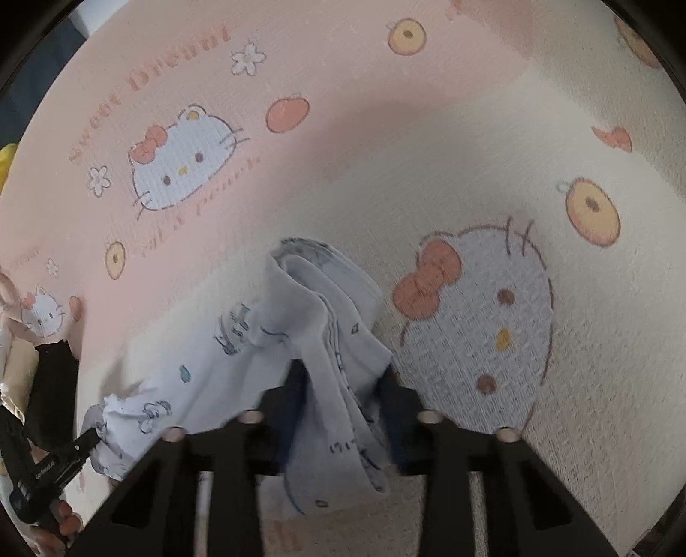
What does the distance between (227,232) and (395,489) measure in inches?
11.05

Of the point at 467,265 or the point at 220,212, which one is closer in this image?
the point at 467,265

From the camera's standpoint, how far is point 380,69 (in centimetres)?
27.7

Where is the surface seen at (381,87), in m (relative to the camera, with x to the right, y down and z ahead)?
(0.054, -0.288, 0.283)

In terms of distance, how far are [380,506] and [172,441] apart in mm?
120

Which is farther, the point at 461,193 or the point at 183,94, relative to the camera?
the point at 183,94

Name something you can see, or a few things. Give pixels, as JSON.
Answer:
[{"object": "cloth", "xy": [326, 325]}]

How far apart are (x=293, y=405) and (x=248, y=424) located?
0.061ft

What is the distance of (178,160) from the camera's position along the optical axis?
294 millimetres

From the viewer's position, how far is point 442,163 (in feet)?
0.670

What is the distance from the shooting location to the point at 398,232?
18.9 cm

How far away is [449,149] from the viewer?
0.209 meters

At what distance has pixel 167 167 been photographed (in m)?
0.292

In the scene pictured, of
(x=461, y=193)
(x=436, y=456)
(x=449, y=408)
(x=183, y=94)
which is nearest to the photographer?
(x=436, y=456)

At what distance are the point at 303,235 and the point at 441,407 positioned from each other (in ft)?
0.562

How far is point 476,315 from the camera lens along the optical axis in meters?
0.143

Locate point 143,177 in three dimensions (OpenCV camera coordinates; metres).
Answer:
(-0.298, -0.175, 0.282)

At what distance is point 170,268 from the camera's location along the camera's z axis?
0.282 meters
